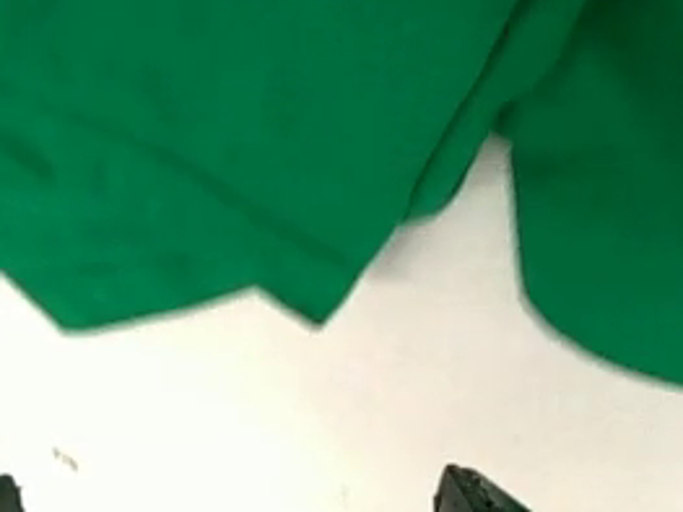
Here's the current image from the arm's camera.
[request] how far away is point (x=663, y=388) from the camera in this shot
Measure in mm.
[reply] Depth: 257 millimetres.
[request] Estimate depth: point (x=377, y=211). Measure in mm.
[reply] 232 millimetres from the camera.
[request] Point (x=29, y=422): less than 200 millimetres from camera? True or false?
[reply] false
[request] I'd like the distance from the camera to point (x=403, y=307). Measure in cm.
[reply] Depth: 27 centimetres.
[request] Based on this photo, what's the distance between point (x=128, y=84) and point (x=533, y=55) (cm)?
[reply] It comes to 9 centimetres.
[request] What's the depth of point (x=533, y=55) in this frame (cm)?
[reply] Maybe 19 centimetres.
